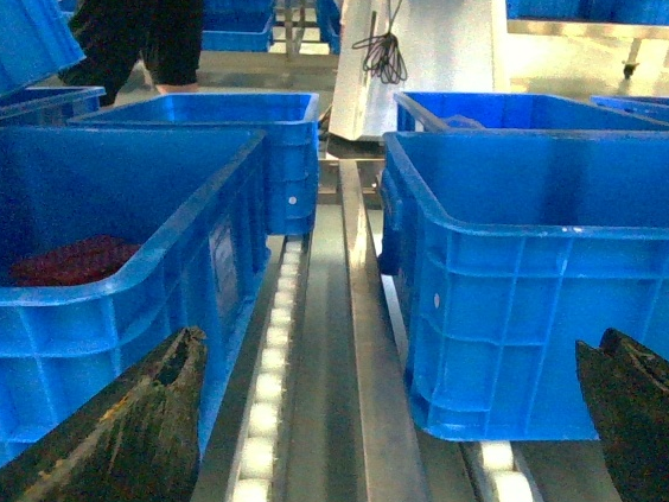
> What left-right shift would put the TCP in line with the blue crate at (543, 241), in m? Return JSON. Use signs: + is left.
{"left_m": -0.096}
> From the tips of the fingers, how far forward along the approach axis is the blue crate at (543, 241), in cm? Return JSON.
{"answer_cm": 15.5}
